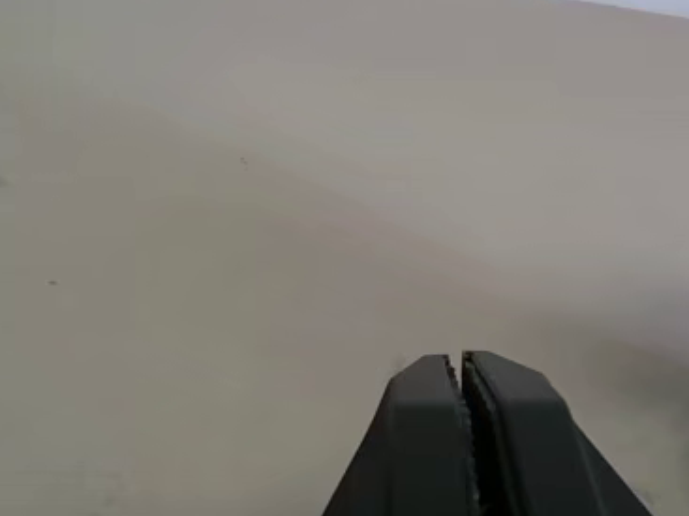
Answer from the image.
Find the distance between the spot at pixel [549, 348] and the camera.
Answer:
196 mm
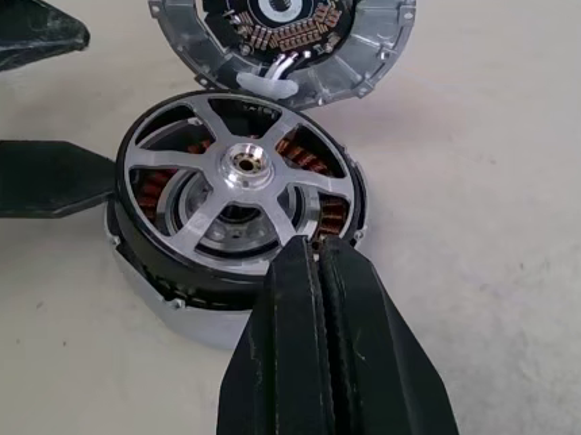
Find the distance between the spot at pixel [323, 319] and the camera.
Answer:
76 mm
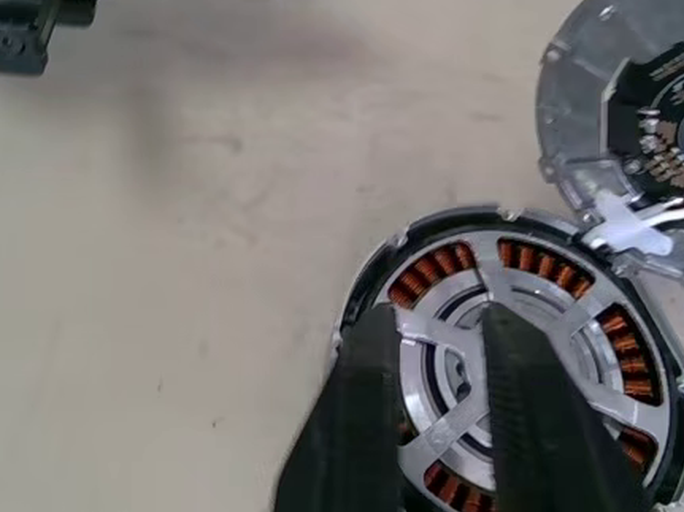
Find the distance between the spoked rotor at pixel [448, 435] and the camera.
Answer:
116 mm
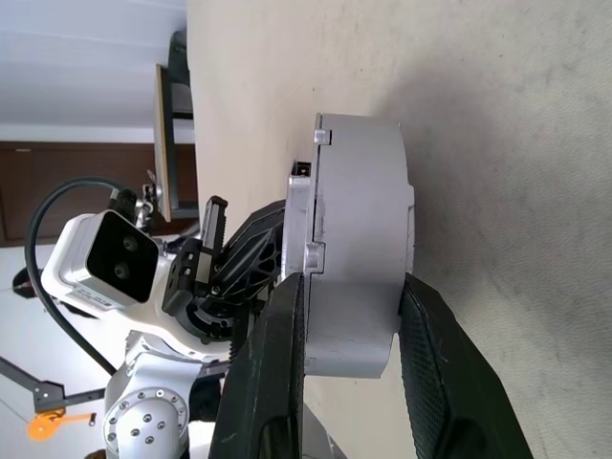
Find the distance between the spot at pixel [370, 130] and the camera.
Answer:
105 mm
